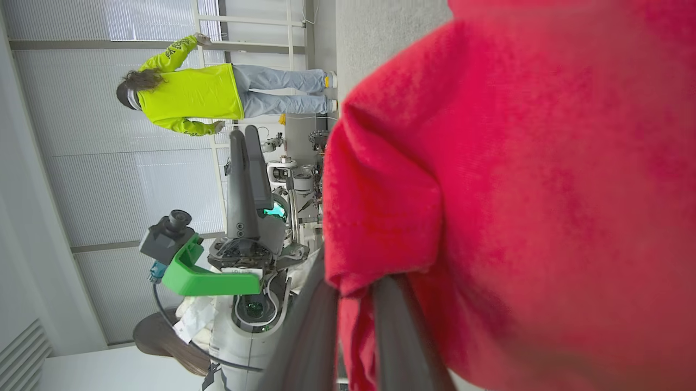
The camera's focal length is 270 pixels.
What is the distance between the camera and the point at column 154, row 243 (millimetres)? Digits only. 248
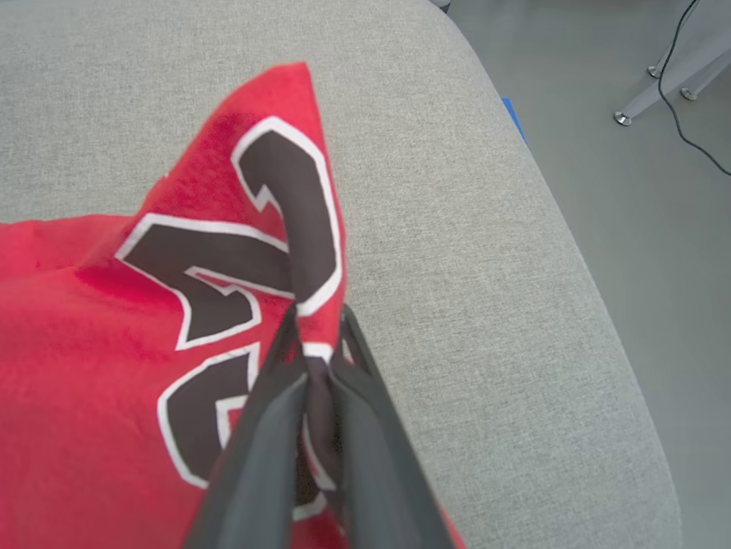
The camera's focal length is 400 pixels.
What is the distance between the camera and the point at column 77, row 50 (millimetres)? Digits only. 239
